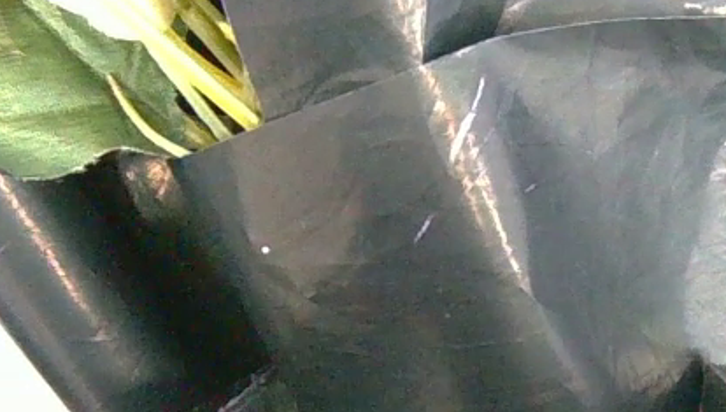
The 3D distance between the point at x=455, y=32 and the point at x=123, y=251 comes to 0.071 metres.
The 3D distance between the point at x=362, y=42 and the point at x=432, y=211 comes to 0.022 metres.
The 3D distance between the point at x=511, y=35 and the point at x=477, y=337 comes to 0.040 metres.
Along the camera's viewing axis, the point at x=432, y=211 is 0.097 metres out.
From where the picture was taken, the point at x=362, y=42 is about 0.094 metres away.
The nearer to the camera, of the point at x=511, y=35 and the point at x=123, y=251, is the point at x=511, y=35.
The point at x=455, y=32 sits 0.095 metres from the camera.
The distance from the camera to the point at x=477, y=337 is 0.103 metres.
